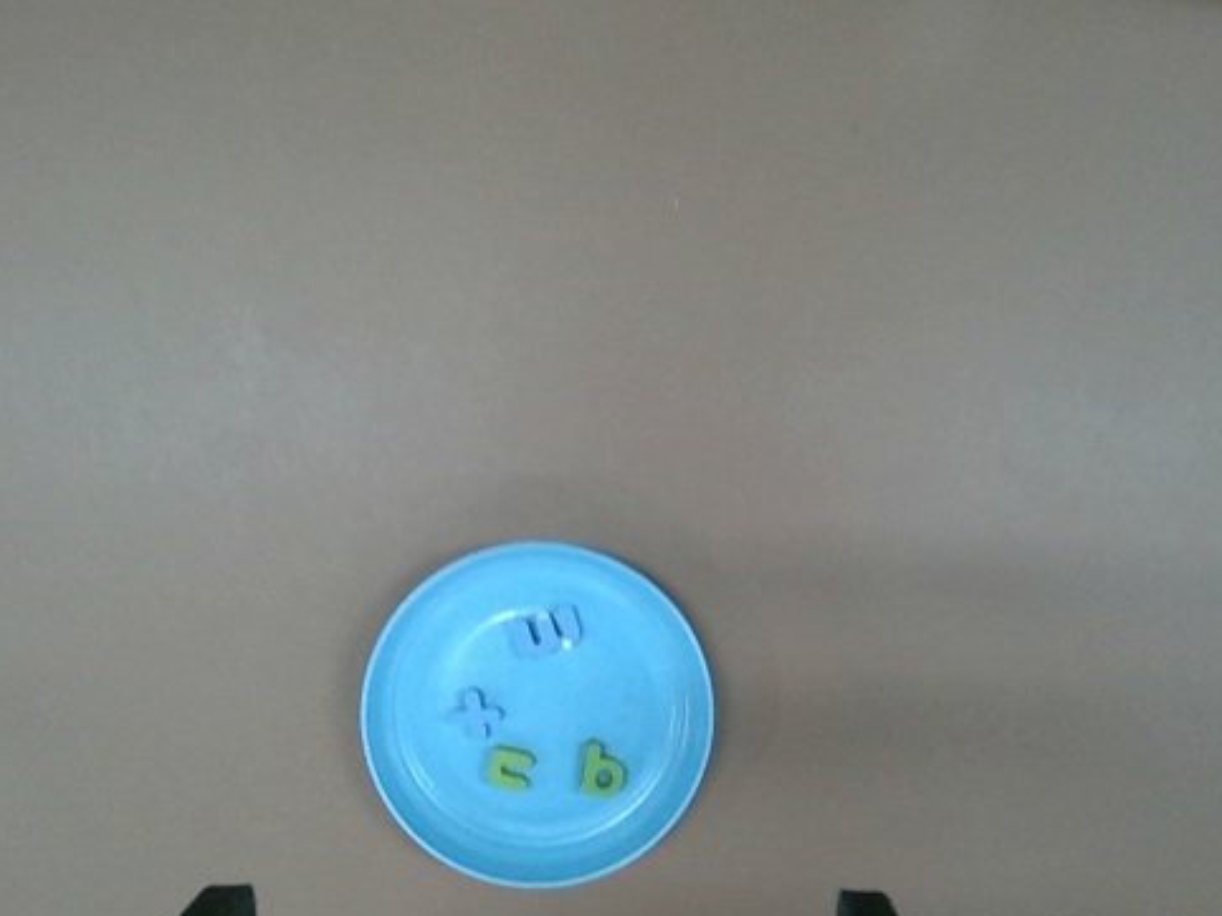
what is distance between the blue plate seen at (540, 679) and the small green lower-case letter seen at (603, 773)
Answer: 6.7 centimeters
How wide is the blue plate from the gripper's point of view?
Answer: 19.9 centimeters
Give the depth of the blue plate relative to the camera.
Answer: 57.5 centimeters
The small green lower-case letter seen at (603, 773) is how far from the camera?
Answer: 58.1 centimeters
